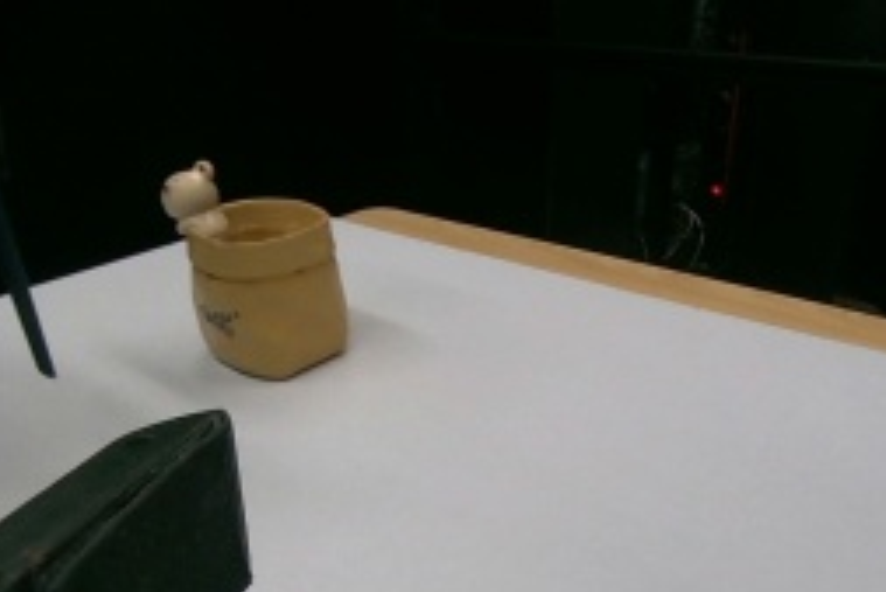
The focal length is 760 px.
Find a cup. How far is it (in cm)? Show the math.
Position in the image: (264, 271)
Endpoints: (194, 302), (338, 273)
Apparent span = sqrt((338 - 194)**2 + (302 - 273)**2) = 147 px
Physical span ~ 7.7 cm
Distance from the camera = focal length * physical span / apparent span = 760 * 7.7 / 147 = 39.8 cm
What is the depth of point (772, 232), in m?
1.846
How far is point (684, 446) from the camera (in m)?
0.343
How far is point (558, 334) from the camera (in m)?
0.448
